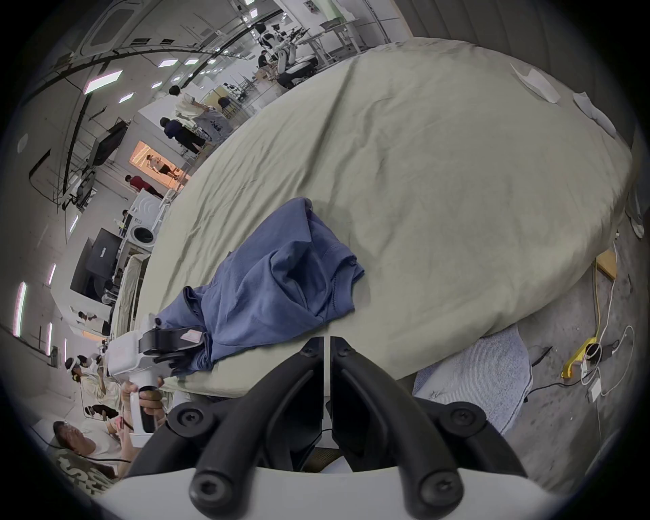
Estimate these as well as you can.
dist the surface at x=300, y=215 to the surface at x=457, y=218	15 cm.
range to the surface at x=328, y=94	41 cm.
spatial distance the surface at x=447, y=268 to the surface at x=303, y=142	34 cm.
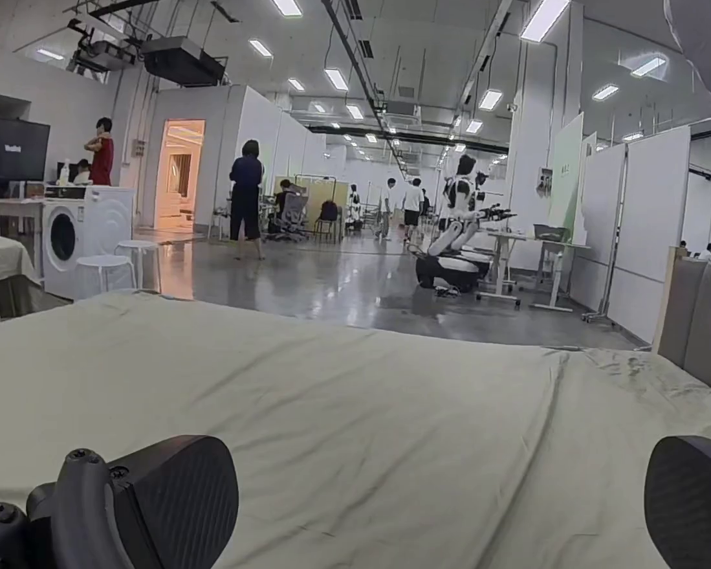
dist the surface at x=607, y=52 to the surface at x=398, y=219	553 cm.
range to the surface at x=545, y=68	513 cm.
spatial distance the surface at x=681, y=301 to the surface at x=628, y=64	724 cm.
